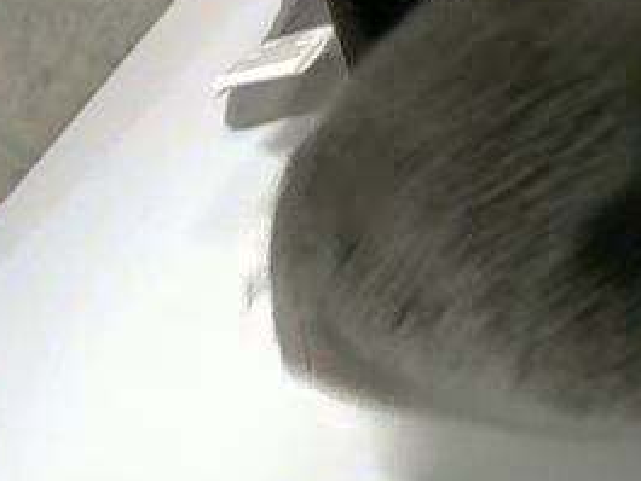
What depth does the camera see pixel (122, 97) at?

The camera is 0.576 m from pixel (122, 97).

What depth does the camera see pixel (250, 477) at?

The camera is 0.216 m from pixel (250, 477).

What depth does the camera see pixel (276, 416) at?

The camera is 0.222 m from pixel (276, 416).

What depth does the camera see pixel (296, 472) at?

The camera is 0.203 m from pixel (296, 472).

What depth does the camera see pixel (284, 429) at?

The camera is 0.217 m from pixel (284, 429).

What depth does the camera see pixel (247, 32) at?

The camera is 0.460 m from pixel (247, 32).

